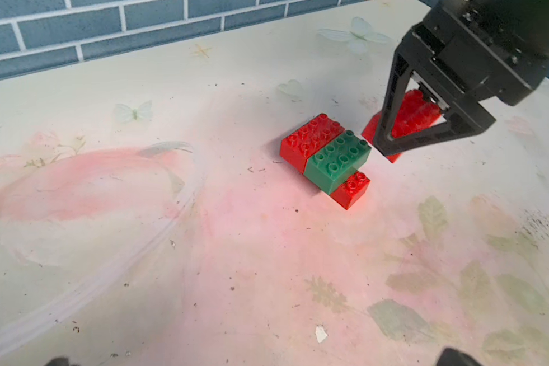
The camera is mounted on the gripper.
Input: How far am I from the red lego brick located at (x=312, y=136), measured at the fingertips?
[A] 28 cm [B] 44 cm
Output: A
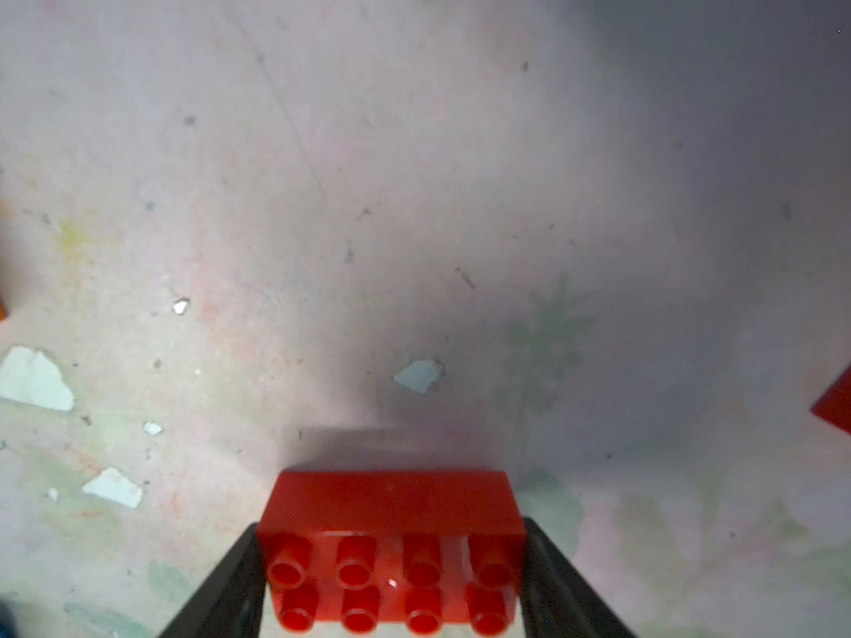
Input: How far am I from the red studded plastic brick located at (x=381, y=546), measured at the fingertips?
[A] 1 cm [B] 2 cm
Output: A
